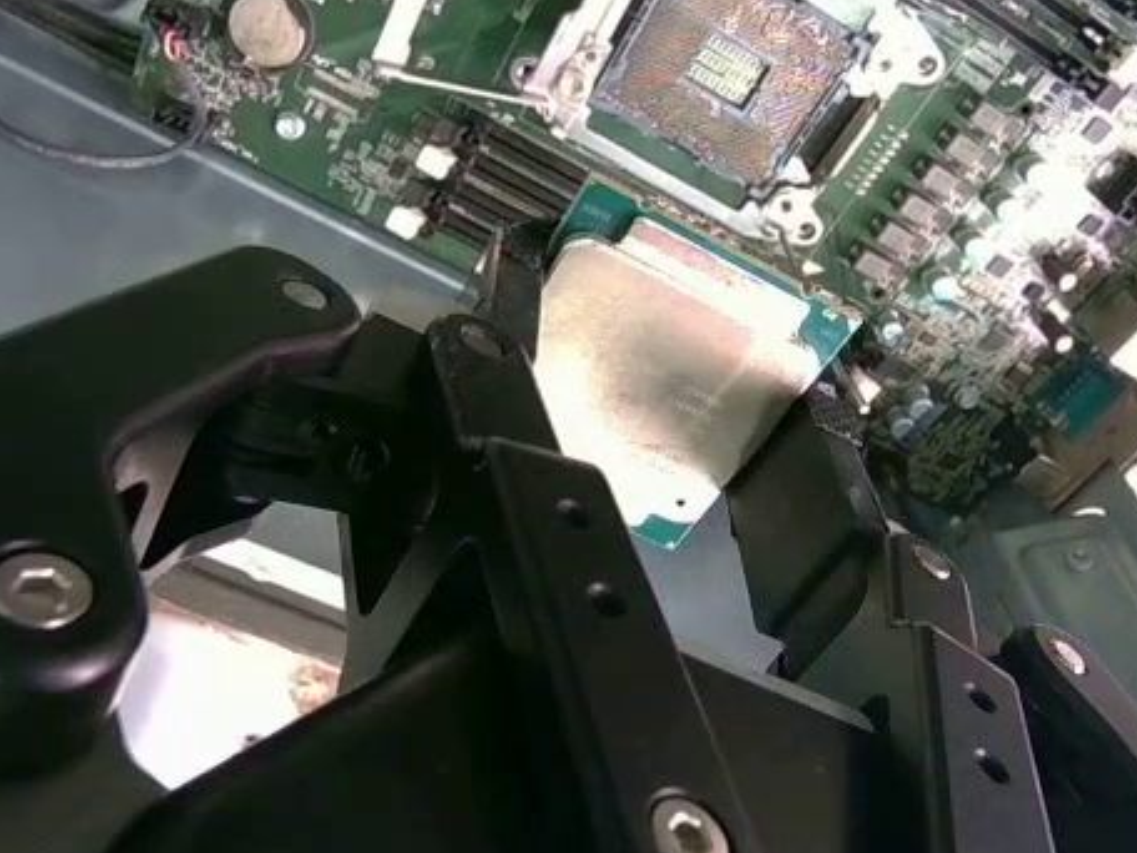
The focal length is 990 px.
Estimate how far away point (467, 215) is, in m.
0.293
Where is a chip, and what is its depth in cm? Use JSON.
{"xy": [726, 71], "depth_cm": 26.7}
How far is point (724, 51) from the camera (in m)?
0.264
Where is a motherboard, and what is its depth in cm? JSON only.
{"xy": [971, 78], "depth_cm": 27.1}
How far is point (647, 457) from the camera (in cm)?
15.7
